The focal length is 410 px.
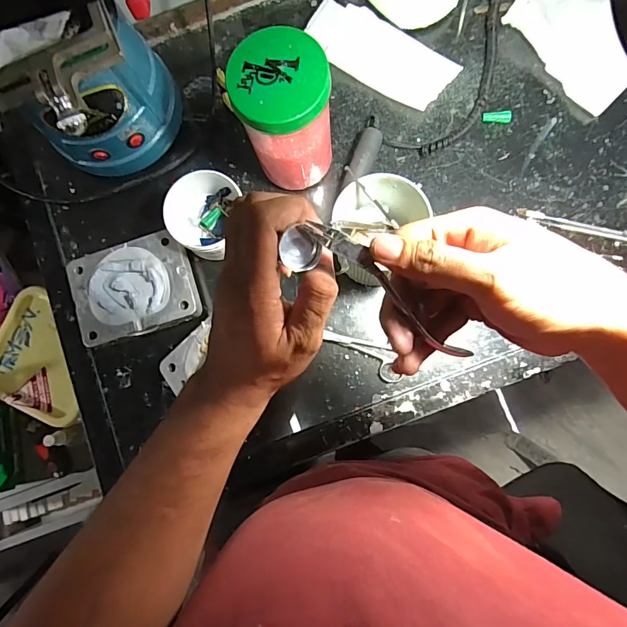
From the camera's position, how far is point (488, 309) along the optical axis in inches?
8.28

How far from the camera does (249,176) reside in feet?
1.766

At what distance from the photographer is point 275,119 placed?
1.235 ft

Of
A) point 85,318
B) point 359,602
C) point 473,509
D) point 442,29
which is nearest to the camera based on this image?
point 359,602

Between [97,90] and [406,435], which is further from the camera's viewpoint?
[406,435]

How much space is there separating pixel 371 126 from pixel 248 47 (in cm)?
18.5

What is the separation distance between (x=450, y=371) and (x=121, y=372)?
40.0cm

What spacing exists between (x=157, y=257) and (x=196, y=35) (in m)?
0.324

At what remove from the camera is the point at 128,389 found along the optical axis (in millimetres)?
510

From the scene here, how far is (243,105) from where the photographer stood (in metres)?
0.379

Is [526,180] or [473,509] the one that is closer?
[473,509]

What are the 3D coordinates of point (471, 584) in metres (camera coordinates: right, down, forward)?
(0.084, 0.144, 0.220)

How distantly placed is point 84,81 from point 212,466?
15.34 inches

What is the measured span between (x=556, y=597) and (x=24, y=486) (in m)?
0.752

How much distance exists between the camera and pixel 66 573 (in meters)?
0.260

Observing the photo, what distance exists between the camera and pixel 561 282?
8.36 inches

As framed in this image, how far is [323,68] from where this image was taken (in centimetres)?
37.6

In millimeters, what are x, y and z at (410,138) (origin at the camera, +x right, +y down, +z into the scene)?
(124, -224, 529)

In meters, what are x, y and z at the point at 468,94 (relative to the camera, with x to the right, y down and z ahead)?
(0.197, -0.280, 0.528)

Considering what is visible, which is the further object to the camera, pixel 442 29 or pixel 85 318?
pixel 442 29

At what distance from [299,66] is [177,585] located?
426 millimetres

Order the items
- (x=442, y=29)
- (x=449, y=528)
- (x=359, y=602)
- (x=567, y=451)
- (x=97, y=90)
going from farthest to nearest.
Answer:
(x=567, y=451)
(x=442, y=29)
(x=97, y=90)
(x=449, y=528)
(x=359, y=602)

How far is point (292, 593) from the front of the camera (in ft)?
0.711
